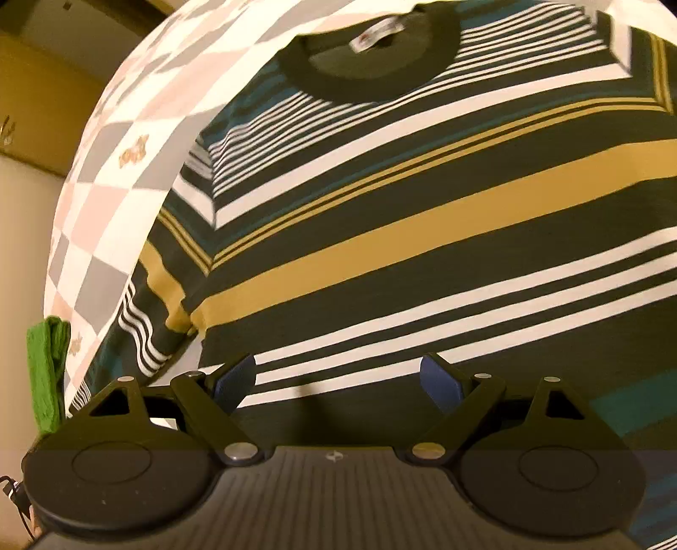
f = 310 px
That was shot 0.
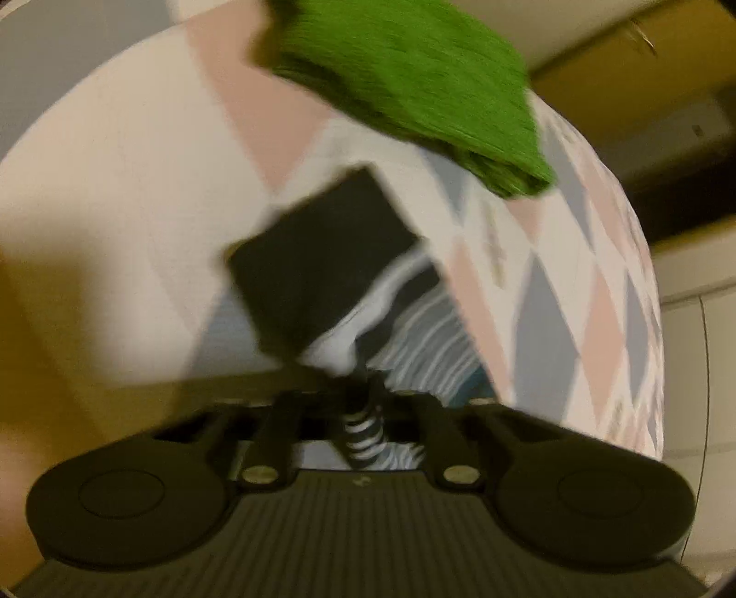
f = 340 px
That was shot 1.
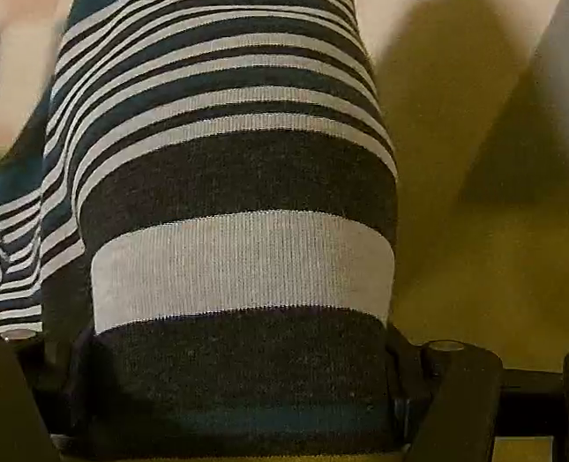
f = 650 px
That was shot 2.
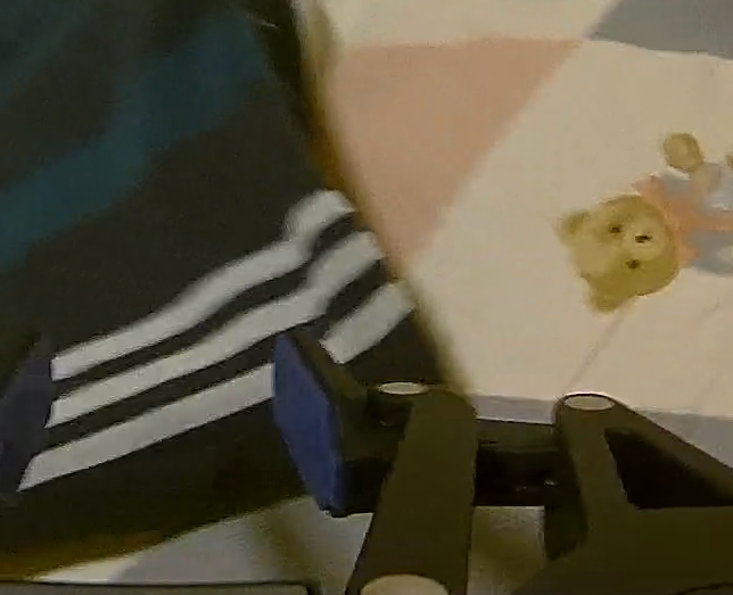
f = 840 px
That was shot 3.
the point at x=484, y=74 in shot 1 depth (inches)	8.6
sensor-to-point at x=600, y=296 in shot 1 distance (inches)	15.0
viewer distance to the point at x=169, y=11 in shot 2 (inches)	4.5
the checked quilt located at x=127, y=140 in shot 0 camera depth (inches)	15.9
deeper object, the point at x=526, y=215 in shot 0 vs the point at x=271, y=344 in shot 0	point at x=271, y=344 in shot 0
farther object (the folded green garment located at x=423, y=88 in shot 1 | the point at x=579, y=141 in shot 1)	point at x=579, y=141 in shot 1
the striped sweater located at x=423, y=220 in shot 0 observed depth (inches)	7.1
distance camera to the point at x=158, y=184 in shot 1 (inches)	4.9
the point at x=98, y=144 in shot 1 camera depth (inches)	4.2
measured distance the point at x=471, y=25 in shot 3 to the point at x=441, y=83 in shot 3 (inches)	1.0
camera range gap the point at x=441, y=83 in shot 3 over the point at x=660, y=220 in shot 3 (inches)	1.5
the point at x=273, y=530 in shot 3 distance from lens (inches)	8.5
